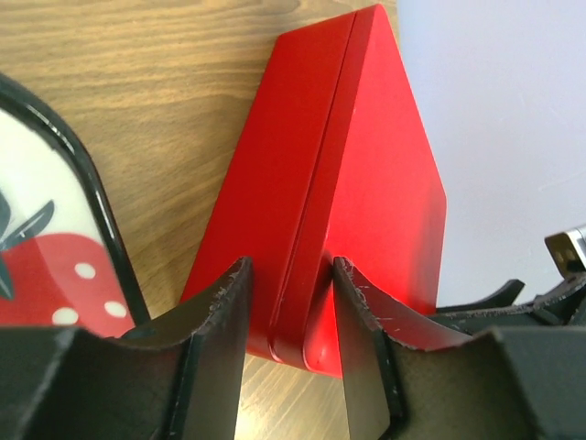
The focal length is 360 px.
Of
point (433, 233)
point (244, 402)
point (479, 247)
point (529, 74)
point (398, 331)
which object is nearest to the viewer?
point (398, 331)

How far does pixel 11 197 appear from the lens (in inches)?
4.27

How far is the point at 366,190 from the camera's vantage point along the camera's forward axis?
190mm

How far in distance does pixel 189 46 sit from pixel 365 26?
9.5 centimetres

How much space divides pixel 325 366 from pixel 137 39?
0.156m

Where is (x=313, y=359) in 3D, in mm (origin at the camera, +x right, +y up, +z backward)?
(7, -54, -141)

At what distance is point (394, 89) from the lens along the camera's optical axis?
22.7 centimetres

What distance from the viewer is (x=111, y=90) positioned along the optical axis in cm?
13.8

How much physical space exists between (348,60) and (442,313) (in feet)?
0.660

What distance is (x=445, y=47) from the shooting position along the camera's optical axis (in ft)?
1.561

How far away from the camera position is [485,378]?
3.8cm

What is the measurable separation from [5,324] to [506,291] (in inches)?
12.17

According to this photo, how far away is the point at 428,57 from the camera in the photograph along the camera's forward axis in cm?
48.9

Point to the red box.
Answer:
(366, 165)

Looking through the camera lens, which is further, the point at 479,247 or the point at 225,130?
the point at 479,247

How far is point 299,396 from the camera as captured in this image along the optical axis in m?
0.264

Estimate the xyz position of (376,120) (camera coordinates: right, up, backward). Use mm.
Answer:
(45, 57, -200)

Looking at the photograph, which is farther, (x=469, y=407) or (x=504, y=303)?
(x=504, y=303)
